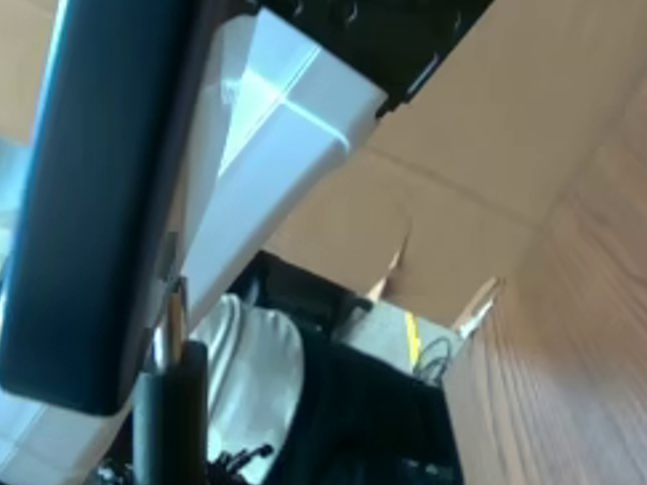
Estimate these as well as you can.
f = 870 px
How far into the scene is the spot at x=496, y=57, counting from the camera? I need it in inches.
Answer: 31.8 inches
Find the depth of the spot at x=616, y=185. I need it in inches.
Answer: 31.1 inches
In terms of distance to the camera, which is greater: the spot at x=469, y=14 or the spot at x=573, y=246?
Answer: the spot at x=573, y=246
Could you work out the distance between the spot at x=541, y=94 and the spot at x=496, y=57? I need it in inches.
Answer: 2.2 inches
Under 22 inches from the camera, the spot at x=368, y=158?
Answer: no
